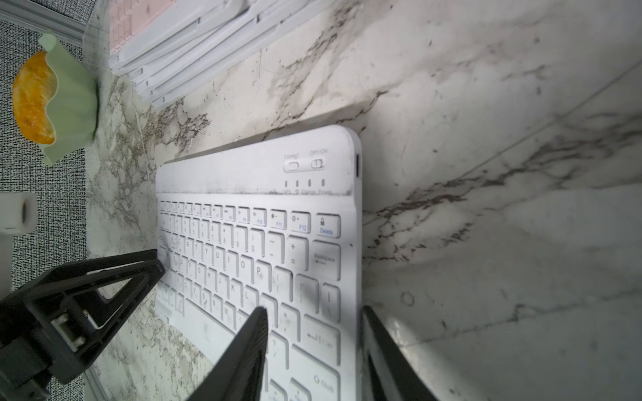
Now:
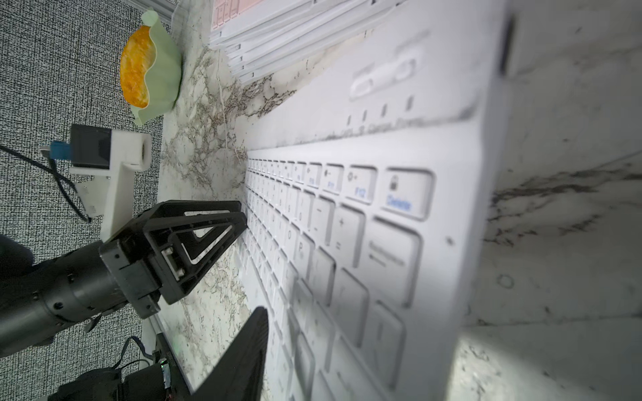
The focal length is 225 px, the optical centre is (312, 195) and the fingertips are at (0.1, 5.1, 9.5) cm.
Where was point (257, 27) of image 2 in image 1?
[153, 49]
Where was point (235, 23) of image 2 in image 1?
[131, 46]
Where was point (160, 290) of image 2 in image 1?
[50, 369]
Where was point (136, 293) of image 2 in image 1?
[13, 381]
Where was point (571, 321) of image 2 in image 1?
[463, 333]
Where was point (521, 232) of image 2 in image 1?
[413, 246]
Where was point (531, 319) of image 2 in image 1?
[432, 335]
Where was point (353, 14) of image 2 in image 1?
[243, 33]
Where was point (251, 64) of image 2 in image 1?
[159, 88]
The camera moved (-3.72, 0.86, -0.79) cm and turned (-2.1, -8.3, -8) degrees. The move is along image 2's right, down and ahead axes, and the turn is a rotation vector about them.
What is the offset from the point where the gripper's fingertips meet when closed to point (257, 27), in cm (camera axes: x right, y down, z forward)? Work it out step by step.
Match in image 1: (153, 49)
Lens distortion: small
Corrected for the turn = (153, 49) rotated by (2.1, 8.3, 8) degrees = (215, 32)
Shift in x = 215 − 257 = -42 px
Pixels from centre = 215 − 312 = -97 px
Depth = (focal length × move right − pixels from centre × move ahead) / shift = (225 × (-3.72) − (-97) × (-0.79)) / (-42) = (-837 − 76.63) / (-42) = -913.63 / (-42) = 21.8 cm
Right of the camera ≈ -5.4 cm
Down from the camera ≈ -15.2 cm
Offset = (right, down, depth) − fingertips = (-5.4, -15.2, 21.8) − (0.1, 5.1, 9.5) = (-5.5, -20.3, 12.3) cm
If I closed now, would that point be between the fingertips? no
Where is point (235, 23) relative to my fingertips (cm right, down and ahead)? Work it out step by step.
Match in image 1: (131, 46)
Lens distortion: small
Corrected for the turn = (131, 46) rotated by (2.1, 8.3, 8) degrees = (196, 28)
Shift in x = 196 − 235 = -39 px
Pixels from centre = 196 − 312 = -116 px
Depth = (focal length × move right − pixels from centre × move ahead) / shift = (225 × (-3.72) − (-116) × (-0.79)) / (-39) = (-837 − 91.64) / (-39) = -928.64 / (-39) = 23.8 cm
Right of the camera ≈ -8.2 cm
Down from the camera ≈ -16.9 cm
Offset = (right, down, depth) − fingertips = (-8.2, -16.9, 23.8) − (0.1, 5.1, 9.5) = (-8.3, -22.0, 14.3) cm
If I closed now, would that point be between the fingertips? no
